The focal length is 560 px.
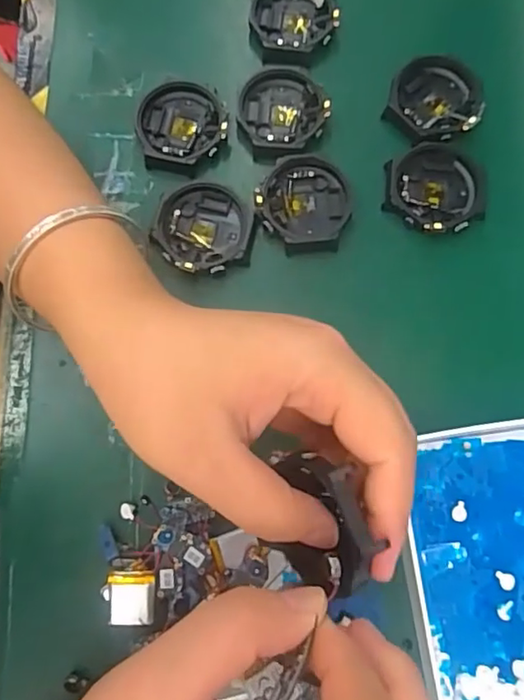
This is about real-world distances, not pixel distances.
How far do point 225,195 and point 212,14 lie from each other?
0.124 m

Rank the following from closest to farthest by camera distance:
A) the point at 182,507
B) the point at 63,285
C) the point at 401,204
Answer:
the point at 63,285 < the point at 182,507 < the point at 401,204

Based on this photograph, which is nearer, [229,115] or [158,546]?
[158,546]

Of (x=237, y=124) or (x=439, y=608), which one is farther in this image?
(x=237, y=124)

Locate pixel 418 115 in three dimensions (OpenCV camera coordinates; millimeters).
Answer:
(88, -131, 315)

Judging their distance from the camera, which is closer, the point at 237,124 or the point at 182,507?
the point at 182,507

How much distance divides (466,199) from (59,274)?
215 millimetres

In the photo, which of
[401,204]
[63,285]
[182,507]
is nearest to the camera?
[63,285]

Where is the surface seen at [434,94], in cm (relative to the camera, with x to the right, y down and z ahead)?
(9.8, -14.5, 31.9)

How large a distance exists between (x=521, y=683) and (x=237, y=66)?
34.3cm

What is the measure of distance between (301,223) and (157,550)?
0.179m

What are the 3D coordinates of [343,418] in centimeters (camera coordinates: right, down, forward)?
(2.5, 2.1, 17.2)

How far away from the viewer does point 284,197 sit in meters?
0.305

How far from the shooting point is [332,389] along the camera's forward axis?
0.171 meters

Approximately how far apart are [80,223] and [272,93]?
159 millimetres

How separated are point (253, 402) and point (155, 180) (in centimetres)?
17.9

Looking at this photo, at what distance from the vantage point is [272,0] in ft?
1.086

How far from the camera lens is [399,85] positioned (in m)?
0.313

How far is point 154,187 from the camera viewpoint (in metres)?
0.308

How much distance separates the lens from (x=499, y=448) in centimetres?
27.6

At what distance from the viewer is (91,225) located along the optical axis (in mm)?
220

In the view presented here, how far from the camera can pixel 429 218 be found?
29.5 cm

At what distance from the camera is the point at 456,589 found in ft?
0.855
